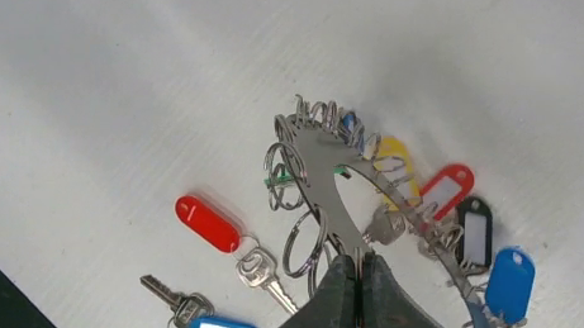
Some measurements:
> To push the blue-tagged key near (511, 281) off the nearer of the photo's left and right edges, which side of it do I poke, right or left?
Left.
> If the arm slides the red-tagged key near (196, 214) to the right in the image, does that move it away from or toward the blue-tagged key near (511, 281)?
Toward.
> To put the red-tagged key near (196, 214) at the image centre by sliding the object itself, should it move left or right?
Right.
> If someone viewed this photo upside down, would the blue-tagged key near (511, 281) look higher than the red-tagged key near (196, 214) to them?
Yes.
